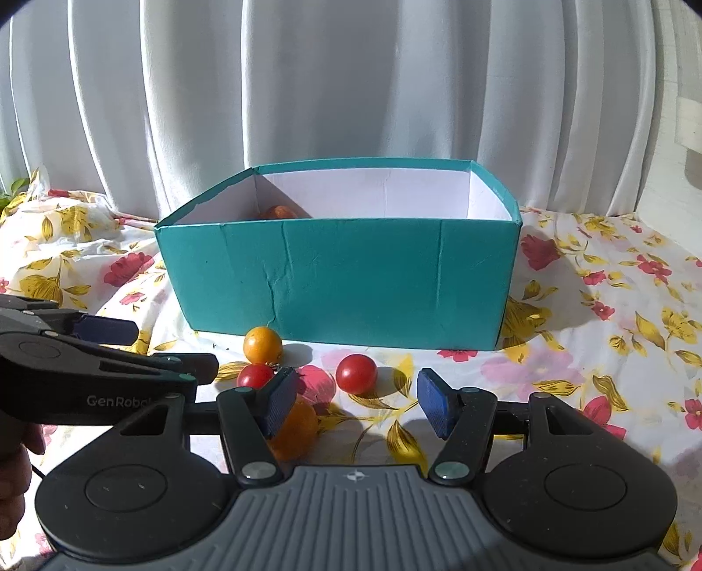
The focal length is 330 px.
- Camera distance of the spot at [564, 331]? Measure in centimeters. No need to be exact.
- 25 centimeters.
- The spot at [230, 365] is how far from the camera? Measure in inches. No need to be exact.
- 10 inches.
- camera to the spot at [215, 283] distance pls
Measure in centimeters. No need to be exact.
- 25 centimeters.
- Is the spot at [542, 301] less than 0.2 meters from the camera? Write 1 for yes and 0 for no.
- 0
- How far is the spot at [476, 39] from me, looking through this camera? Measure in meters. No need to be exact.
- 0.34 meters.
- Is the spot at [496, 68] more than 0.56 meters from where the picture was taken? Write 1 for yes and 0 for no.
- 0
